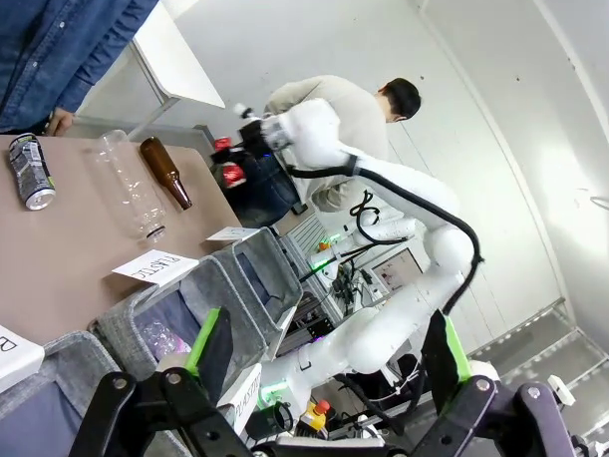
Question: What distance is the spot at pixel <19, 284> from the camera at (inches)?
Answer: About 15.3 in.

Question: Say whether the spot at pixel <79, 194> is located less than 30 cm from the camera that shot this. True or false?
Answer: false

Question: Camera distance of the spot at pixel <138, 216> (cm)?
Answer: The camera is 74.0 cm from the spot at pixel <138, 216>.

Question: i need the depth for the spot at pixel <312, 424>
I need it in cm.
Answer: 82.8 cm from the camera.

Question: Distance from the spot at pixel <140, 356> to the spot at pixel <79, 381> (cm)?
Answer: They're about 9.6 cm apart.

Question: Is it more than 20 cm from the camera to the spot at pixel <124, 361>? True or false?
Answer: true

